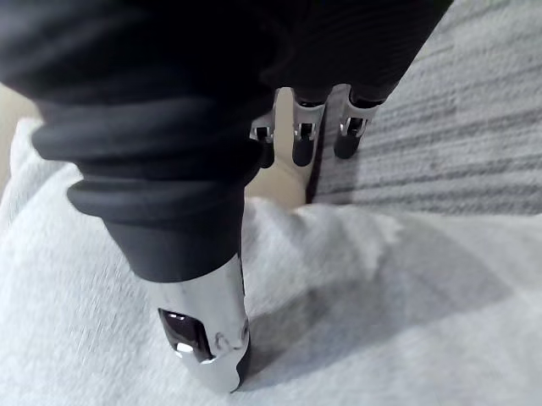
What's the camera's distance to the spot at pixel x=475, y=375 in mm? Approximately 99mm.
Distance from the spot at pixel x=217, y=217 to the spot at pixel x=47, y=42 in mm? Approximately 40mm.
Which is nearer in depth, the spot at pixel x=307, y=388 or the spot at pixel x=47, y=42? The spot at pixel x=47, y=42.
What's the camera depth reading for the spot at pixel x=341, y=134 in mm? Approximately 158mm.
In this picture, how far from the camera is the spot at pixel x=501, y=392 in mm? Approximately 96mm.
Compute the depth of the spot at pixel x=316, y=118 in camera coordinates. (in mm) Approximately 156mm.
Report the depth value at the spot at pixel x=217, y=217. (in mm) Approximately 60mm.
